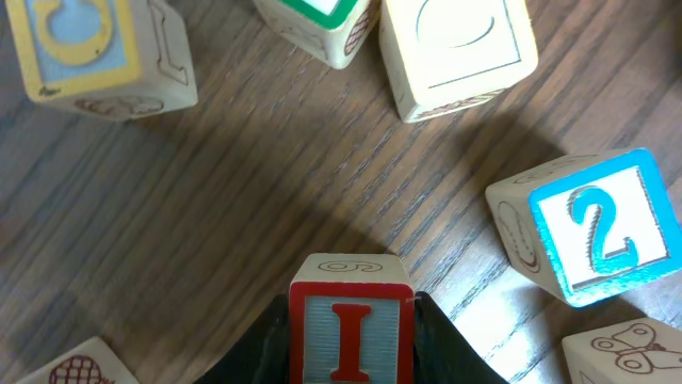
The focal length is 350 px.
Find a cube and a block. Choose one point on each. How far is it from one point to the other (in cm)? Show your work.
Cube: pixel (102, 48), depth ≈ 8.4 cm
Block: pixel (352, 293), depth ≈ 8.2 cm
Difference across the image ≈ 8.5 cm
Depth difference = 8.4 − 8.2 = 0.2 cm
Total distance = √(difference across the image² + depth difference²) = √(8.5² + 0.2²) = 8.5 cm
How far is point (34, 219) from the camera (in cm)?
11.8
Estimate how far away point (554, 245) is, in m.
0.080
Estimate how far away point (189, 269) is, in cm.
11.6
